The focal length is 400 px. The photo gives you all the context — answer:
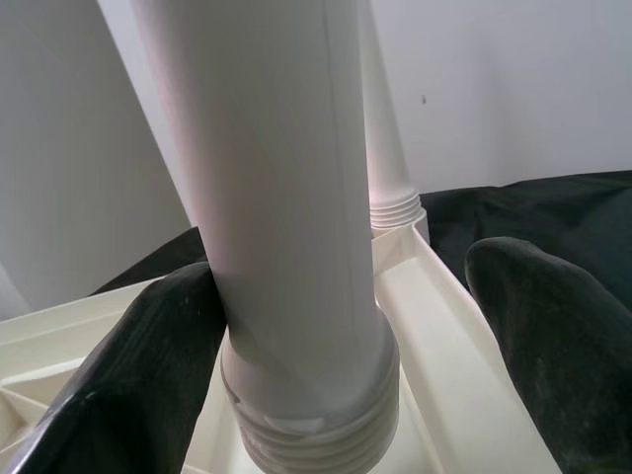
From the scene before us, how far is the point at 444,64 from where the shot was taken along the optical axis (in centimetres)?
42.4

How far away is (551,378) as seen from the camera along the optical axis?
0.218 ft

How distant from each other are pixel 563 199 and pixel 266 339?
0.439 metres

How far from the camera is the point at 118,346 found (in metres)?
0.062

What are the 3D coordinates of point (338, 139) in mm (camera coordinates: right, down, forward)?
(4, -16, 71)

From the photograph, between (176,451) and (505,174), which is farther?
(505,174)

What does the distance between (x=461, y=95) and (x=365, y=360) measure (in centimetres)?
40.8

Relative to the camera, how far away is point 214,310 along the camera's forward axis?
0.279 feet

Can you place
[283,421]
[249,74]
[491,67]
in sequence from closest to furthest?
1. [249,74]
2. [283,421]
3. [491,67]

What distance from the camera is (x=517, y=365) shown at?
7.6cm

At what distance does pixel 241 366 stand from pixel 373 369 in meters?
0.031

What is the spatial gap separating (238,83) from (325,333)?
5.1cm

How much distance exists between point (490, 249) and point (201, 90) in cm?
6.9

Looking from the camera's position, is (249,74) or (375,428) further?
(375,428)

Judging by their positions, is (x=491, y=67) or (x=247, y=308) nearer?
(x=247, y=308)

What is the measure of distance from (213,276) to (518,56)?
43.4cm

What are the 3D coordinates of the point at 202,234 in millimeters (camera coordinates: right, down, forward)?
(-24, 0, 84)

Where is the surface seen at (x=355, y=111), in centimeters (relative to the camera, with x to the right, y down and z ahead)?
(0.7, -2.2, 7.2)

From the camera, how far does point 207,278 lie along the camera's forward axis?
8.5 cm

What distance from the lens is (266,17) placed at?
0.061m

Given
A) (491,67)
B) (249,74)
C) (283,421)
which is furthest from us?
(491,67)

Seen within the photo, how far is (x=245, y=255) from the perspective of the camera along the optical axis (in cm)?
7.7

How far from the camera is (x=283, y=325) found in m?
0.082
